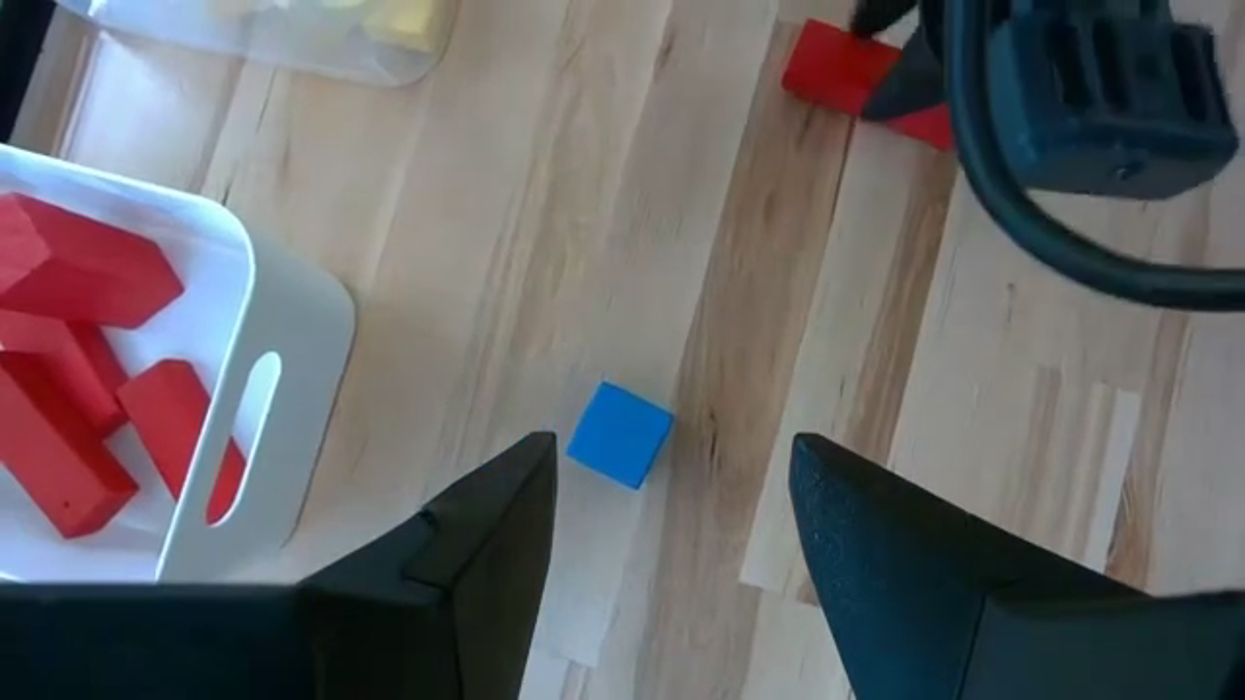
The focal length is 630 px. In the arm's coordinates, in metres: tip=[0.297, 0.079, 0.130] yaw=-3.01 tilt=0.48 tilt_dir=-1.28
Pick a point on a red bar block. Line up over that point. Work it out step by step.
Red bar block: pixel (88, 273)
Going straight down, the gripper lands at: (682, 446)
Gap right in the image ≈ -0.214 m
Gap up in the image ≈ 0.064 m
Image right, in the arm's axes = (cos(yaw), sin(yaw)) = (cos(-3.01), sin(-3.01)) = (-0.991, -0.131)
Image up, in the arm's axes = (-sin(yaw), cos(yaw)) = (0.131, -0.991)
Move = gap right · image right + gap up · image up = -0.214 · (-0.991, -0.131) + 0.064 · (0.131, -0.991) = (0.220, -0.035) m
New position = tip + move = (0.297, 0.079) + (0.220, -0.035) = (0.517, 0.044) m
Length of the move = √(0.220² + (-0.035)²) = 0.223 m
Lined up before the move (within 0.02 m)? 0.223 ≥ 0.02, so no
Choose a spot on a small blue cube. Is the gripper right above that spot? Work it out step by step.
Small blue cube: pixel (625, 424)
Going straight down, the gripper lands at: (682, 446)
Gap right in the image ≈ -0.020 m
Gap up in the image ≈ 0.009 m
Image right, in the arm's axes = (cos(yaw), sin(yaw)) = (cos(-3.01), sin(-3.01)) = (-0.991, -0.131)
Image up, in the arm's axes = (-sin(yaw), cos(yaw)) = (0.131, -0.991)
Move = gap right · image right + gap up · image up = -0.020 · (-0.991, -0.131) + 0.009 · (0.131, -0.991) = (0.021, -0.006) m
New position = tip + move = (0.297, 0.079) + (0.021, -0.006) = (0.318, 0.073) m
Length of the move = √(0.021² + (-0.006)²) = 0.022 m
Lined up (within 0.02 m)? 0.022 ≥ 0.02, so no
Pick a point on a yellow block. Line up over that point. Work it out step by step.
Yellow block: pixel (417, 35)
Going straight down, the gripper lands at: (682, 446)
Gap right in the image ≈ -0.109 m
Gap up in the image ≈ 0.172 m
Image right, in the arm's axes = (cos(yaw), sin(yaw)) = (cos(-3.01), sin(-3.01)) = (-0.991, -0.131)
Image up, in the arm's axes = (-sin(yaw), cos(yaw)) = (0.131, -0.991)
Move = gap right · image right + gap up · image up = -0.109 · (-0.991, -0.131) + 0.172 · (0.131, -0.991) = (0.131, -0.156) m
New position = tip + move = (0.297, 0.079) + (0.131, -0.156) = (0.428, -0.077) m
Length of the move = √(0.131² + (-0.156)²) = 0.204 m
Lined up before the move (within 0.02 m)? 0.204 ≥ 0.02, so no
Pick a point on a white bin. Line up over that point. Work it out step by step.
White bin: pixel (257, 323)
Going straight down, the gripper lands at: (682, 446)
Gap right in the image ≈ -0.129 m
Gap up in the image ≈ 0.039 m
Image right, in the arm's axes = (cos(yaw), sin(yaw)) = (cos(-3.01), sin(-3.01)) = (-0.991, -0.131)
Image up, in the arm's axes = (-sin(yaw), cos(yaw)) = (0.131, -0.991)
Move = gap right · image right + gap up · image up = -0.129 · (-0.991, -0.131) + 0.039 · (0.131, -0.991) = (0.133, -0.022) m
New position = tip + move = (0.297, 0.079) + (0.133, -0.022) = (0.430, 0.057) m
Length of the move = √(0.133² + (-0.022)²) = 0.135 m
Lined up before the move (within 0.02 m)? 0.135 ≥ 0.02, so no
